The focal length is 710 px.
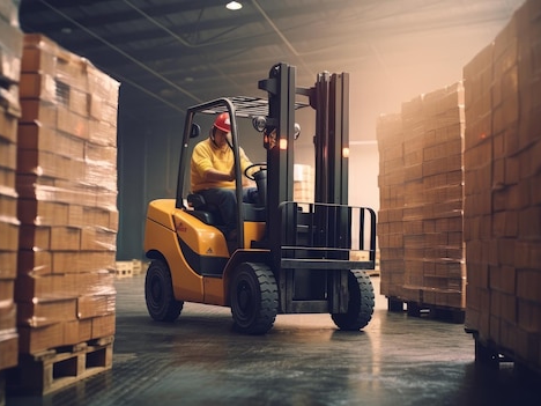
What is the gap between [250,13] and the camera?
1319 cm

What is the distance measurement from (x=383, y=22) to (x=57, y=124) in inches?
430

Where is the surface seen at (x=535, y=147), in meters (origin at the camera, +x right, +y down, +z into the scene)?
(1.19, -0.25, 3.21)

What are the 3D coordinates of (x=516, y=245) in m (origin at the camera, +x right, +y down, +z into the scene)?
(1.21, 0.21, 3.52)

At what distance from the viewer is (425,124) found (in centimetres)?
728

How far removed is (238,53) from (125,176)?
24.9 feet

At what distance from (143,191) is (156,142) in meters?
1.55

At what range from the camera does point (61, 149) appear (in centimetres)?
351

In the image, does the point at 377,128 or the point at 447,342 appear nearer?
the point at 447,342

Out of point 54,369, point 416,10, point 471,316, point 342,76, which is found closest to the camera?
point 54,369

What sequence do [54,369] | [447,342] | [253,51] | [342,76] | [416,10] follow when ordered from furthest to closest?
1. [253,51]
2. [416,10]
3. [342,76]
4. [447,342]
5. [54,369]

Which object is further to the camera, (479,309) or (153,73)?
(153,73)

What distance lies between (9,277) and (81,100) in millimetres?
1142

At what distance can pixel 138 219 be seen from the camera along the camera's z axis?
2171 cm

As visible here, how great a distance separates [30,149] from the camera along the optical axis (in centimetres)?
330

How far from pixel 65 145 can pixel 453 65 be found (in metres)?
13.5

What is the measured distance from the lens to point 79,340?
364 cm

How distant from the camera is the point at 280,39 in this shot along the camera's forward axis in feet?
47.2

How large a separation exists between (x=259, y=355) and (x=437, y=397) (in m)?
1.62

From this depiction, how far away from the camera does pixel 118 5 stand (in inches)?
497

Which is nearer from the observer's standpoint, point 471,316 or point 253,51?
point 471,316

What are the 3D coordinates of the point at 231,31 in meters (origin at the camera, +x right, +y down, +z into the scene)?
(-0.78, -3.46, 14.35)

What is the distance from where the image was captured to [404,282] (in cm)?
777
